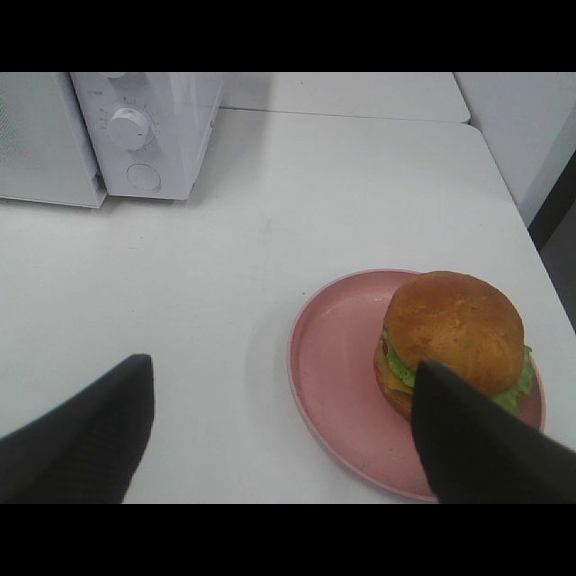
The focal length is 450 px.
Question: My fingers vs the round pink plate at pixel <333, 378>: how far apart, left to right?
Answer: 43 mm right

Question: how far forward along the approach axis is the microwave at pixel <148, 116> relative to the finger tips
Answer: ~363 mm

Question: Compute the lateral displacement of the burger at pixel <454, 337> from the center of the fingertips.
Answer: 117 mm right

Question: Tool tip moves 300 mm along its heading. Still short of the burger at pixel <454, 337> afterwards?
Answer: no

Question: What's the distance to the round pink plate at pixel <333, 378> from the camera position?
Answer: ~386 mm

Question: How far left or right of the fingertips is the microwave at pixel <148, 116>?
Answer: 127 mm left

